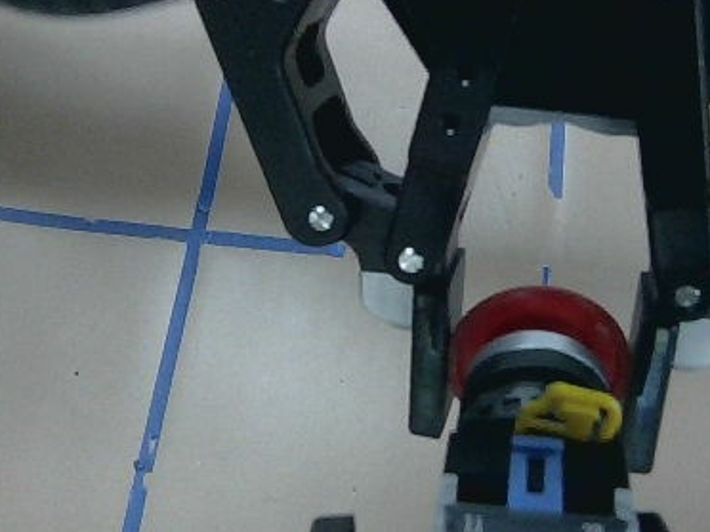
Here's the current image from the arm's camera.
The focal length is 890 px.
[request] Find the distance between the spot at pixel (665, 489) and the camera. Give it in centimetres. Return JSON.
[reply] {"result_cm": 52.6}
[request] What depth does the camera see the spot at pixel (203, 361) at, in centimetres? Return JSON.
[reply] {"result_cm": 57.8}
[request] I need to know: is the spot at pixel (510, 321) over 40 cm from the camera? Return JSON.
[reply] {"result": false}
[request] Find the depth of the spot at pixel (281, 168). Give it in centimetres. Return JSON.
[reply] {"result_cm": 17.6}
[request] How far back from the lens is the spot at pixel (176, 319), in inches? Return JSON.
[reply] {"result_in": 23.2}
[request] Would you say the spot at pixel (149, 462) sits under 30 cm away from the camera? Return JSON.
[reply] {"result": false}
